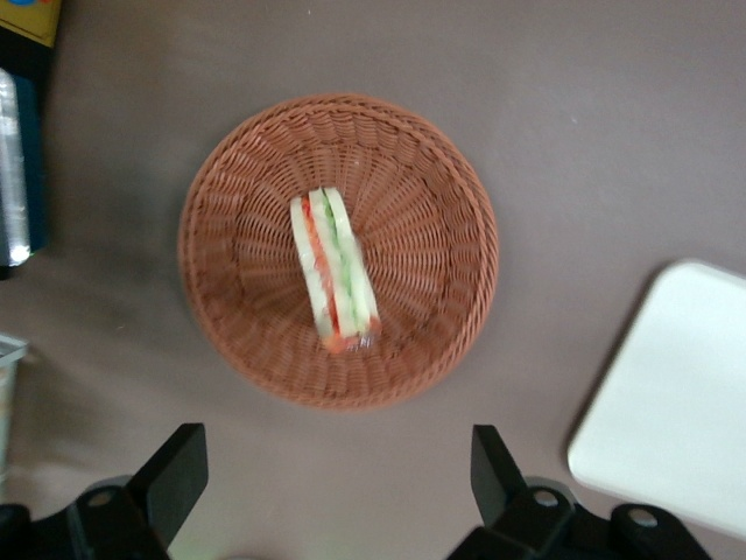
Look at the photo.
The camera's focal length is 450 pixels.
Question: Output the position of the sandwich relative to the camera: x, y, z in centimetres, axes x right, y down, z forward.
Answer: (-3.5, -1.2, 37.8)

